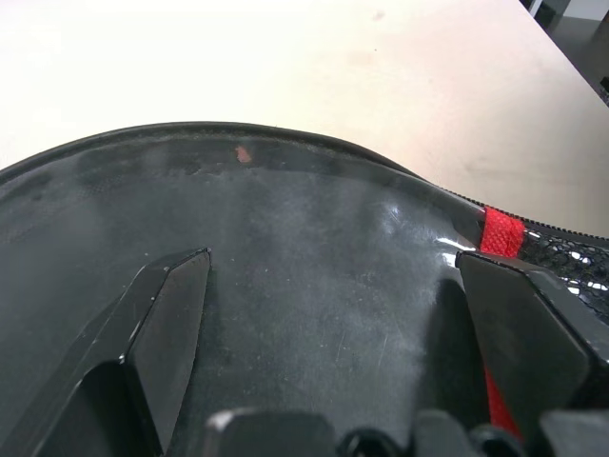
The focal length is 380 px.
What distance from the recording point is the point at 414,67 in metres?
0.22

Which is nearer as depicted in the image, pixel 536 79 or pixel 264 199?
pixel 264 199

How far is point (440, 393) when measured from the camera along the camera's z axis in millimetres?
89

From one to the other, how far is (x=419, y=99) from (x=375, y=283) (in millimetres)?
125

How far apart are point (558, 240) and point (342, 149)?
7.3 cm

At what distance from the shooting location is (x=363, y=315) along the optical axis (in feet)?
0.33

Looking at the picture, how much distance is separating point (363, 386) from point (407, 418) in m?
0.01

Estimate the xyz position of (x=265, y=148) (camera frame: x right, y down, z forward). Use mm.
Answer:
(-14, -29, 135)

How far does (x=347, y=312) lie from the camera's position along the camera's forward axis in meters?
0.10

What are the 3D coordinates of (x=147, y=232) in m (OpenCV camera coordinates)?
(-0.047, 0.001, 0.114)

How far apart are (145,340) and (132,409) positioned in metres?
0.01

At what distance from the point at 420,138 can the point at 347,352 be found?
0.368ft

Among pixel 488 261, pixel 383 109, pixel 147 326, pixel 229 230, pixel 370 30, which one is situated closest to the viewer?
pixel 147 326

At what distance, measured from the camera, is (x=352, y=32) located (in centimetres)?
24.0

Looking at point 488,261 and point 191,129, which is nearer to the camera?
point 488,261

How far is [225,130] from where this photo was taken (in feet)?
0.45

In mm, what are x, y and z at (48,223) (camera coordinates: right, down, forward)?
(-78, -2, 113)

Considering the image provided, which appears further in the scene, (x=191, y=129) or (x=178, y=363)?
(x=191, y=129)

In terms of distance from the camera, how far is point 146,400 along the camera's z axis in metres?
0.06

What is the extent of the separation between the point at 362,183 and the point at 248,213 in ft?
0.13

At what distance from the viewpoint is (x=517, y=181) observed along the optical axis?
0.509 ft

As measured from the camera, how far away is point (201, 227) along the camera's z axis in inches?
4.57

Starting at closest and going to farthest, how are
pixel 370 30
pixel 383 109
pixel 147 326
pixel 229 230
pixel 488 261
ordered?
pixel 147 326
pixel 488 261
pixel 229 230
pixel 383 109
pixel 370 30
